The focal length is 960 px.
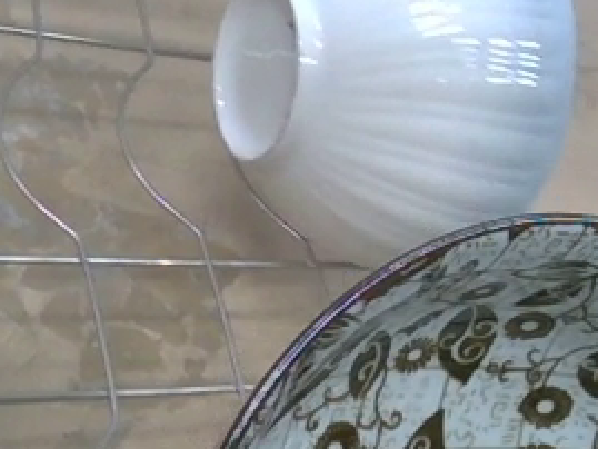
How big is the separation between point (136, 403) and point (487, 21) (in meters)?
0.155

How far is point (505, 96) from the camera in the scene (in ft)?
0.812

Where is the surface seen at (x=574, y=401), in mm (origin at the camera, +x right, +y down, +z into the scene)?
(45, 29, 155)

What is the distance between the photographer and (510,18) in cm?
24.7

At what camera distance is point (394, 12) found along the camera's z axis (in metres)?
0.248

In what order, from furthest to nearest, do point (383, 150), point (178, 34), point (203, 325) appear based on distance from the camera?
point (178, 34)
point (203, 325)
point (383, 150)

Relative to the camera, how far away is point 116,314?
1.034ft

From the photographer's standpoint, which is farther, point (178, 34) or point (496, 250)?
point (178, 34)

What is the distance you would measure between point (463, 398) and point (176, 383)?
0.573ft

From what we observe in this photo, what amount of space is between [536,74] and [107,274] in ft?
0.507

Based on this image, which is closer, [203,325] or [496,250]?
[496,250]

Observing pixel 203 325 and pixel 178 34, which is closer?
pixel 203 325

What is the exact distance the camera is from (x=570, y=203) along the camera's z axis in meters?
0.476

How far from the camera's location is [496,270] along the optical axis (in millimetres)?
142

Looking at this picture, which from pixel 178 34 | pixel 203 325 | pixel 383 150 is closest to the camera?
pixel 383 150

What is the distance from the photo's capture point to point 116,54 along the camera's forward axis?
38.3cm

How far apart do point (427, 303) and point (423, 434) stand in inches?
0.88

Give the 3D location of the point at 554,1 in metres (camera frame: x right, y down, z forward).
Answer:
(0.065, -0.056, 0.254)

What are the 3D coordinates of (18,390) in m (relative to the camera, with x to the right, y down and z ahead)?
(-0.085, 0.050, 0.283)

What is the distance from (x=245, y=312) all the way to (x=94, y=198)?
2.62 inches

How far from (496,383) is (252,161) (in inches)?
5.54

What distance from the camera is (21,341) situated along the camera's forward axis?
293mm

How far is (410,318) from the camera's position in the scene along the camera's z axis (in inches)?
5.63
